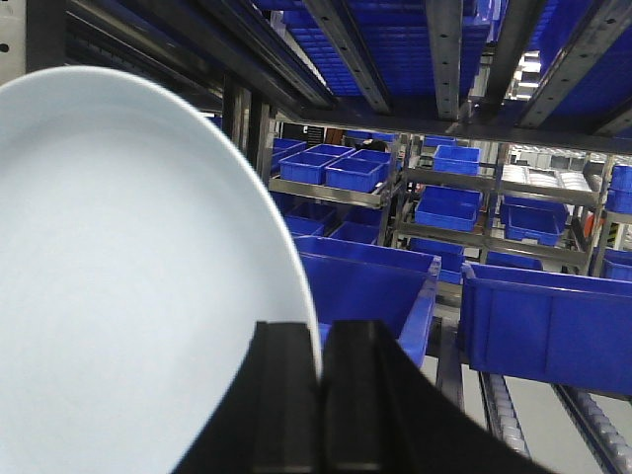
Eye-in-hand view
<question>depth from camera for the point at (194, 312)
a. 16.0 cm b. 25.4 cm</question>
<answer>a</answer>
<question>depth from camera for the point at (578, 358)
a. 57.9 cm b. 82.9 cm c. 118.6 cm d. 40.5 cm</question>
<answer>b</answer>
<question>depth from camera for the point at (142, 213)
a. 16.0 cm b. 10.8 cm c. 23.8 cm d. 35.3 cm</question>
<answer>a</answer>
